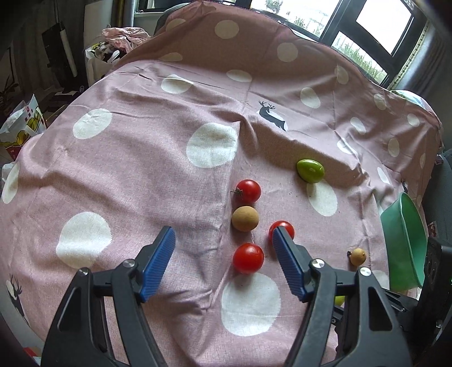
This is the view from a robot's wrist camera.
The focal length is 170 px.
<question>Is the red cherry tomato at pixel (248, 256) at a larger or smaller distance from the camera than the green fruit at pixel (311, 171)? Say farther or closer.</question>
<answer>closer</answer>
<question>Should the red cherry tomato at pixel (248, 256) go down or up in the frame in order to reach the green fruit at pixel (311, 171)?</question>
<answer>up</answer>
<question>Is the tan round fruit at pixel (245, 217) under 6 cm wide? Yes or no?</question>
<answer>Yes</answer>
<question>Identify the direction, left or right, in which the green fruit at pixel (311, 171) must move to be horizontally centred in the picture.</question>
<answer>left</answer>
